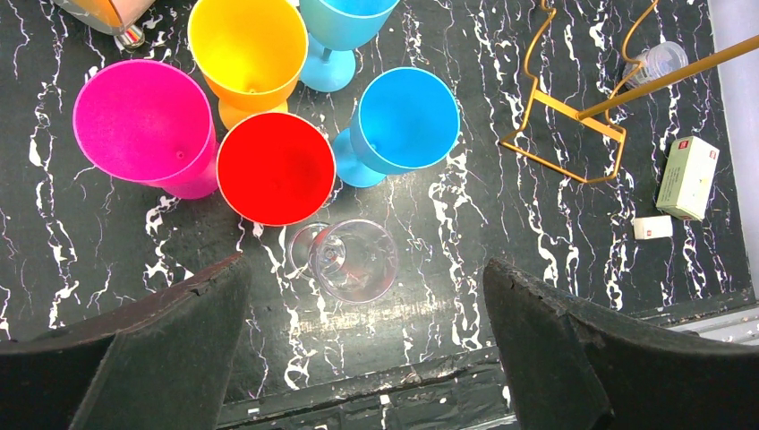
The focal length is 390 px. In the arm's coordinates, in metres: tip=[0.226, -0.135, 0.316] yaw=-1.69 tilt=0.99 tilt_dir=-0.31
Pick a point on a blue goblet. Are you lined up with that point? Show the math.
Blue goblet: pixel (344, 21)
Spot straight below the gripper: (297, 255)
Error right in the image ~ 0.018 m
Error up in the image ~ 0.186 m
Image right, in the arm's axes = (cos(yaw), sin(yaw)) = (cos(-1.69), sin(-1.69)) = (-0.119, -0.993)
Image up, in the arm's axes = (-sin(yaw), cos(yaw)) = (0.993, -0.119)
Move = error right * image right + error up * image up = 0.018 * (-0.119, -0.993) + 0.186 * (0.993, -0.119) = (0.183, -0.040) m
Target = tip + move = (0.226, -0.135) + (0.183, -0.040) = (0.409, -0.175) m
Distance to move = sqrt(0.183**2 + (-0.040)**2) = 0.187 m
Lined up (within 0.02 m)? 0.187 >= 0.02, so no
